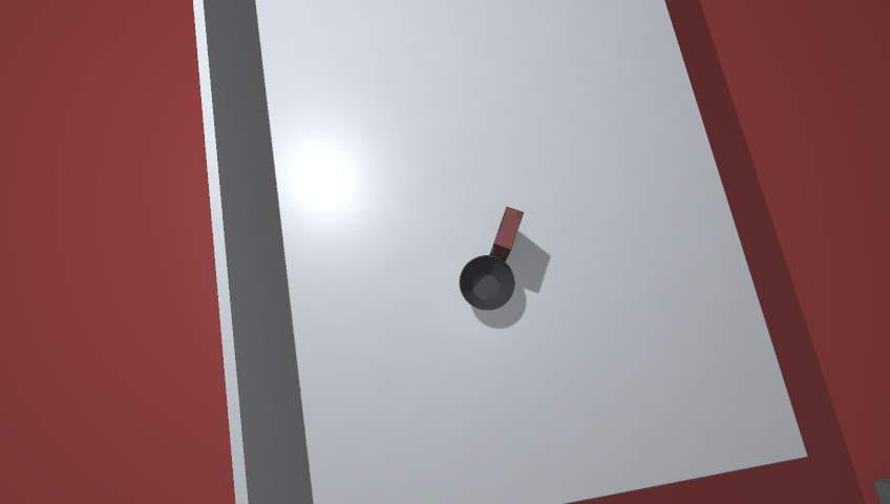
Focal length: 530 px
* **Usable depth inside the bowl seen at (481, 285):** 4.9 centimetres
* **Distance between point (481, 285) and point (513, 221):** 16.1 centimetres
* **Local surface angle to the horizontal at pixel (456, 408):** 0 degrees
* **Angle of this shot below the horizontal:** 77 degrees
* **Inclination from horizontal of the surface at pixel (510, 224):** 0 degrees
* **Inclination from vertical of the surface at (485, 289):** 90 degrees
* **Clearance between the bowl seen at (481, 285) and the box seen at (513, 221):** 0.6 centimetres
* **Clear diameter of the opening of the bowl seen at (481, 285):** 10.2 centimetres
